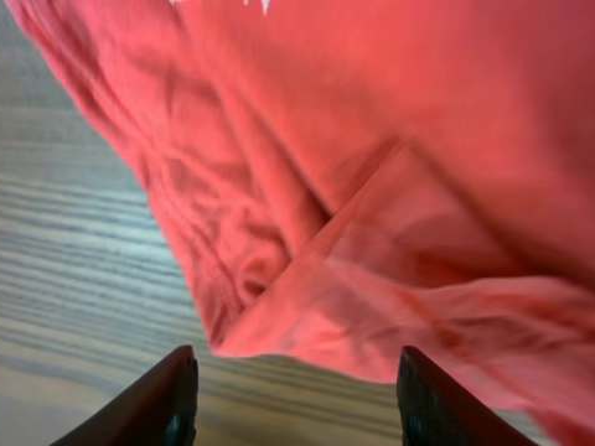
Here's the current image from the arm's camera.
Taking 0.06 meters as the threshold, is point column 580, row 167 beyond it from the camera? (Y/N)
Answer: Y
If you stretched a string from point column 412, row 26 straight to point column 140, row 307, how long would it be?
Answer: 0.166 meters
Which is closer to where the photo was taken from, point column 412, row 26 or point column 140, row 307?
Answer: point column 412, row 26
